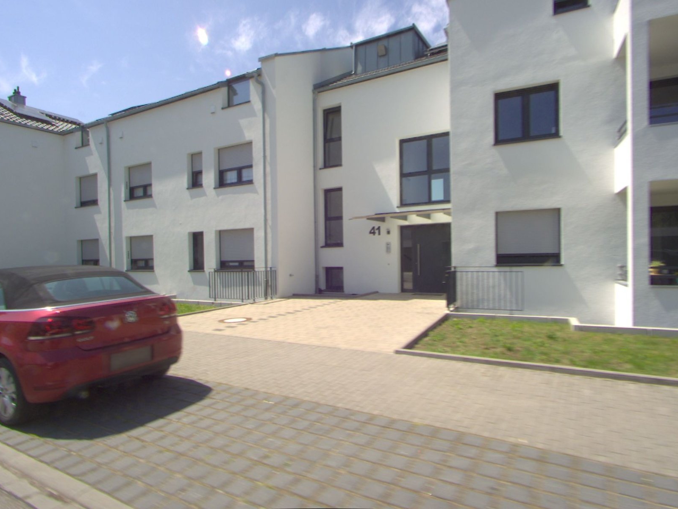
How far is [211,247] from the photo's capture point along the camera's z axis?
15.0 m

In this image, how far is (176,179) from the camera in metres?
15.9

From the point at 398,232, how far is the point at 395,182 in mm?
1624

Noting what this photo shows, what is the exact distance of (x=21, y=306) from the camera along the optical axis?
153 inches

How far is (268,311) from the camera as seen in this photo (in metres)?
10.5

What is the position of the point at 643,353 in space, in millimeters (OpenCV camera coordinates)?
(4247, 1334, 5978)

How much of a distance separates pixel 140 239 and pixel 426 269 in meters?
11.8

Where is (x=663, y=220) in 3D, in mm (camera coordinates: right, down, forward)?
(7864, -782, 10448)

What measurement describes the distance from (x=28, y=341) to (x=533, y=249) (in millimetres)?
10129

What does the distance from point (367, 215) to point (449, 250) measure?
372cm

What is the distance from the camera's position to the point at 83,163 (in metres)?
18.9

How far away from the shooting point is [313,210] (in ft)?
50.7

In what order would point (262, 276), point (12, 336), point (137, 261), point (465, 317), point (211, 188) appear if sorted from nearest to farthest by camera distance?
1. point (12, 336)
2. point (465, 317)
3. point (262, 276)
4. point (211, 188)
5. point (137, 261)

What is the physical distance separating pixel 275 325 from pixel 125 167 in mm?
12834

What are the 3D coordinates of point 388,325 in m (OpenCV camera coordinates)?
(1.00, 1.37, 8.46)

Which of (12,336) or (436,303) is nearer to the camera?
(12,336)

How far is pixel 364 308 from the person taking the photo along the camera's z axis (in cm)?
1095

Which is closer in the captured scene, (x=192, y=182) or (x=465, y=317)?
(x=465, y=317)

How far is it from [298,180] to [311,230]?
1.83m

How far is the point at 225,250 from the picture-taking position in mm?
14955

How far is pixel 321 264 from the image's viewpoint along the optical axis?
51.2 ft

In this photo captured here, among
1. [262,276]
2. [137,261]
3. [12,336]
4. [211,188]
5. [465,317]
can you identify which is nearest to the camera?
[12,336]

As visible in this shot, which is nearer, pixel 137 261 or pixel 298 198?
pixel 298 198
